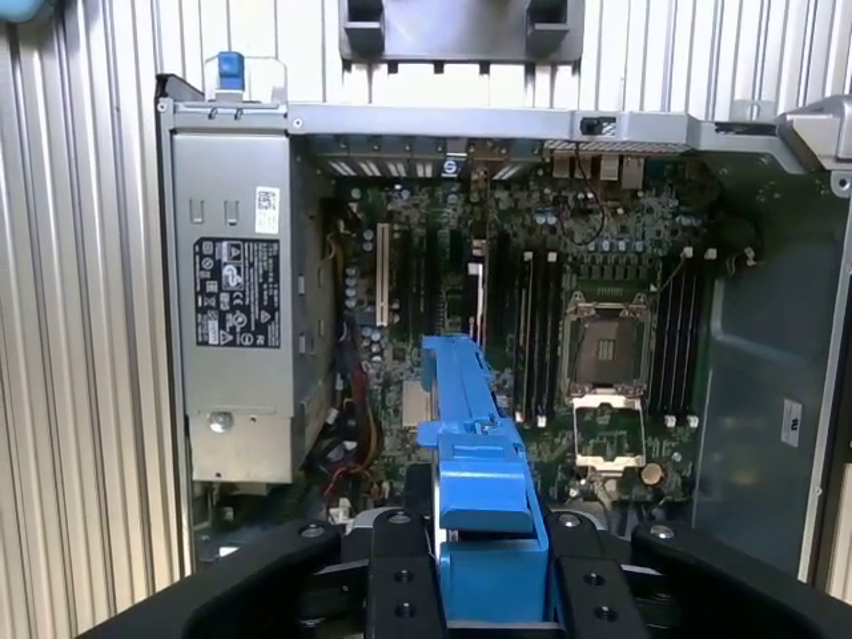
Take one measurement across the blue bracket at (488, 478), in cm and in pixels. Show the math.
Actual span ≈ 2.1 cm
Edge pixels: (440, 486), (529, 472)
Span in pixels = √((529 − 440)² + (486 − 472)²) = 90 px
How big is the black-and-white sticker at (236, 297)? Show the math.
Actual span ≈ 6.4 cm
Edge pixels: (236, 238), (236, 346)
Span in pixels = 346 − 238 = 108 px
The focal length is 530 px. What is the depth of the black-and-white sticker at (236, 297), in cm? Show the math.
Depth = focal length × actual span ÷ span in pixels = 530 × 6.4 ÷ 108 = 31.4 cm
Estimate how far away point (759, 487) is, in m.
0.397
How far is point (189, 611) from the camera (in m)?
0.086
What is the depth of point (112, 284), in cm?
49.3
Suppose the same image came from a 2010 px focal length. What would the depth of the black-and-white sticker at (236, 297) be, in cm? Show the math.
Depth = focal length × actual span ÷ span in pixels = 2010 × 6.4 ÷ 108 = 119.1 cm
